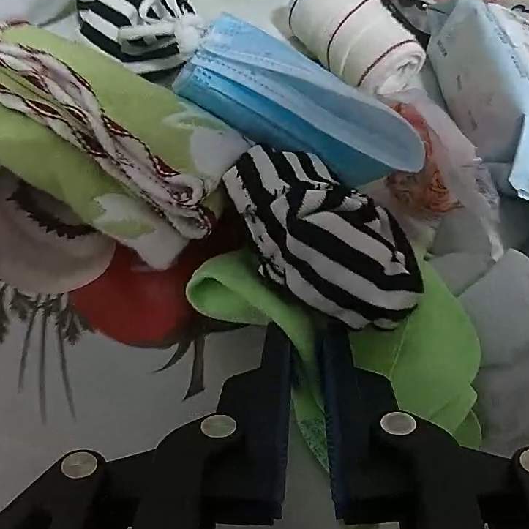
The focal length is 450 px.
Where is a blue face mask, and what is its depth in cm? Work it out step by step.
Position in the image: (244, 76)
Edge pixels: (197, 47), (396, 169)
Span in the image = √((396 − 197)² + (169 − 47)²) = 233 px
Actual span ≈ 7.5 cm
Depth = focal length × actual span ÷ span in the image = 450 × 7.5 ÷ 233 = 14.5 cm
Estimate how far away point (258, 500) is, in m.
0.064
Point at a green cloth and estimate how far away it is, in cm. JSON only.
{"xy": [427, 357], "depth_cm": 11.3}
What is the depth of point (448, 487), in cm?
6.1
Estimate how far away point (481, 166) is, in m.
0.157
